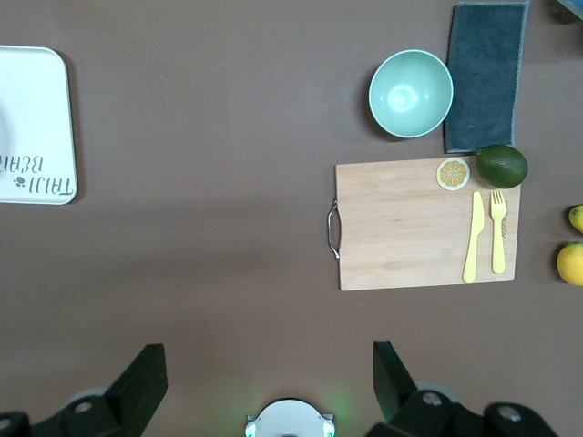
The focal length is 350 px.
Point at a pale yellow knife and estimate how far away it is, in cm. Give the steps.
Pixel: (470, 266)
Edge pixels: (469, 283), (480, 194)
Size in the image = √((480 − 469)² + (283 − 194)²) = 90 px
Physical size ≈ 16.6 cm
Distance = focal length × physical size / size in the image = 350 × 16.6 / 90 = 64.6 cm
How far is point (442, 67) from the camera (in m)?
0.550
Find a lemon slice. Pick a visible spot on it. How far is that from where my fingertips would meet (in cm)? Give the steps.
Where the fingertips would meet: pixel (270, 348), depth ≈ 16.4 cm
Lemon slice: pixel (452, 175), depth ≈ 61.9 cm
Forward = object depth − fingertip depth = 61.9 − 16.4 = 45.5 cm
Right of the fingertips ≈ 29.1 cm
Down from the fingertips ≈ -13.9 cm
Total distance = √(forward² + right² + down²) = √(45.5² + 29.1² + (-13.9)²) = 55.8 cm
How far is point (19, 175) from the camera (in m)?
0.631
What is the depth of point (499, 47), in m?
0.584
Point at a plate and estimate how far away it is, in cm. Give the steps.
Pixel: (37, 150)
Edge pixels: (38, 47), (38, 203)
Size in the image = 203 − 47 = 156 px
Physical size ≈ 26.7 cm
Distance = focal length × physical size / size in the image = 350 × 26.7 / 156 = 59.9 cm
